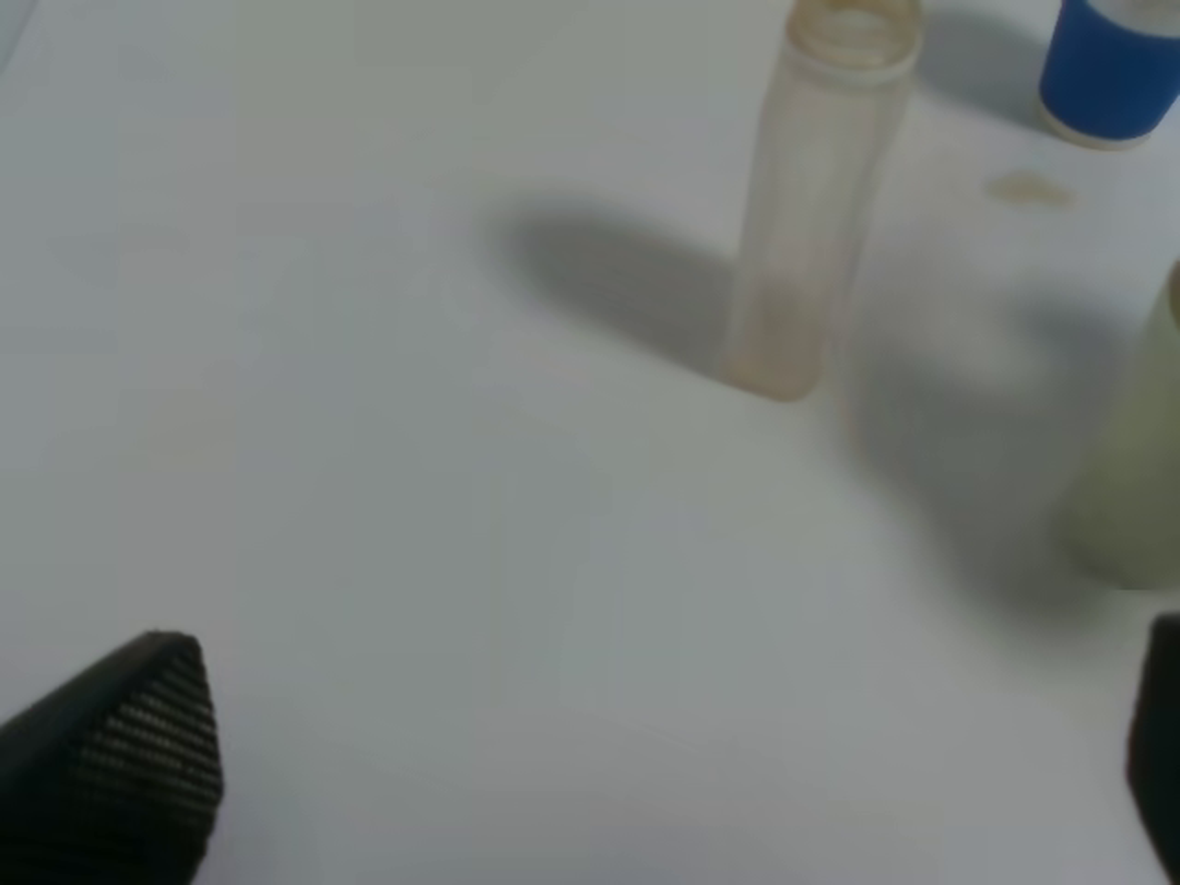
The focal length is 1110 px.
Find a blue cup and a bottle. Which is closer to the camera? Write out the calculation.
Blue cup: at (1112, 69), depth ≈ 51.2 cm
Bottle: at (841, 82), depth ≈ 34.1 cm
Depths: 34.1 < 51.2
Answer: bottle
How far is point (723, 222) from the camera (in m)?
0.51
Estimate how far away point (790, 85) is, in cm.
34.9
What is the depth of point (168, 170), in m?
0.51
